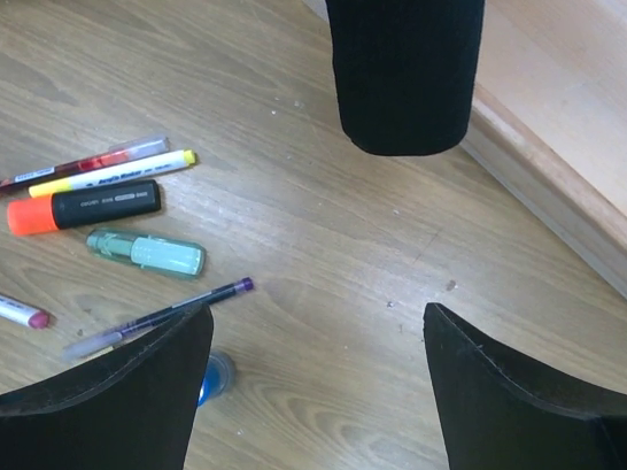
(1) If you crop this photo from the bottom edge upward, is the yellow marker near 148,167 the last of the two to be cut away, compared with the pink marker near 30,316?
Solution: yes
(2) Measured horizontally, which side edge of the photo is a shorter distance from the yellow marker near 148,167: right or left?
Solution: left
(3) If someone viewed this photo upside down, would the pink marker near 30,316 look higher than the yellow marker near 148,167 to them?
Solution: yes
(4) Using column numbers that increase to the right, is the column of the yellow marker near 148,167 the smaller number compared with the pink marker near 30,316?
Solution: no
